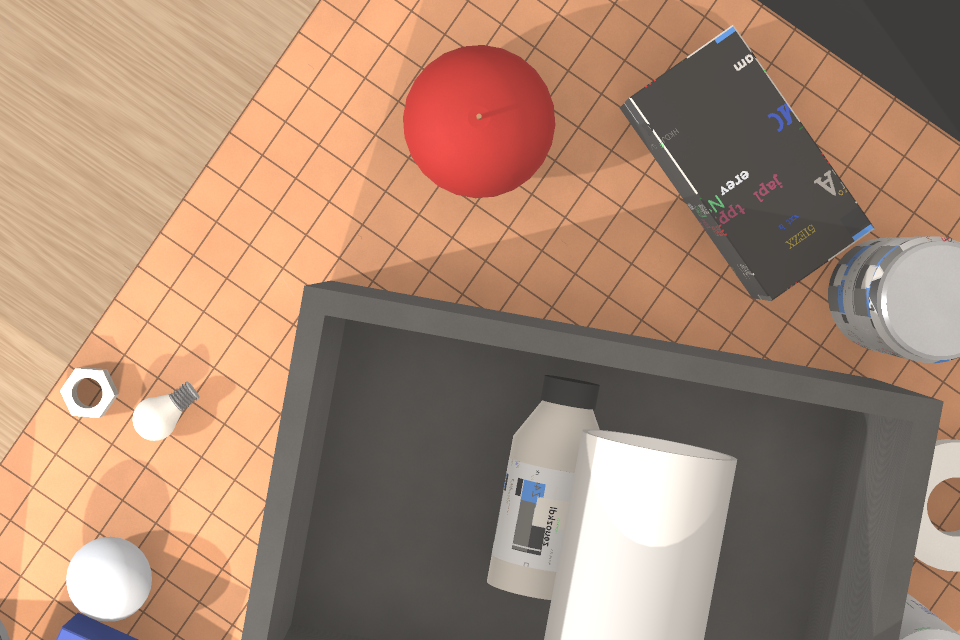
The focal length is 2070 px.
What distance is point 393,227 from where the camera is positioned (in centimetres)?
112.1

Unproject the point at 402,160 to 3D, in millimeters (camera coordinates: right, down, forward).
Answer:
(-42, -86, 1120)

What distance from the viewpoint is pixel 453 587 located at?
1125mm

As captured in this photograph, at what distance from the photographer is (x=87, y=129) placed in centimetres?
185.3

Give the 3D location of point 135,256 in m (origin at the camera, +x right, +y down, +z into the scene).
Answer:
(-0.310, -0.057, 1.856)

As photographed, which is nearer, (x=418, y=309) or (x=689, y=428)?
(x=418, y=309)

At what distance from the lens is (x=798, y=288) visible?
1.122 meters

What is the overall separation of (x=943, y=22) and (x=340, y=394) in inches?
22.81

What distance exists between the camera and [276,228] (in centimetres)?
112.1

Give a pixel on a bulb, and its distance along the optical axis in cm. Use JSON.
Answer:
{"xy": [162, 412], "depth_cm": 110.3}

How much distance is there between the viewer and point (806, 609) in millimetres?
1125

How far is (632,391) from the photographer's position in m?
1.121

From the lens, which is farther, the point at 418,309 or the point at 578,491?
the point at 578,491

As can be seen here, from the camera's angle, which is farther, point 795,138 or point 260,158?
point 260,158

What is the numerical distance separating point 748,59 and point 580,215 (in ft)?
0.444

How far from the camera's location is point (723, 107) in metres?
1.043

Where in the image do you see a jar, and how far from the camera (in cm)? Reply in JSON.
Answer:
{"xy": [900, 297], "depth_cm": 97.8}

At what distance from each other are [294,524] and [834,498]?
0.301 metres

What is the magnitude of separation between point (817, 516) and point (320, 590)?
0.273 m
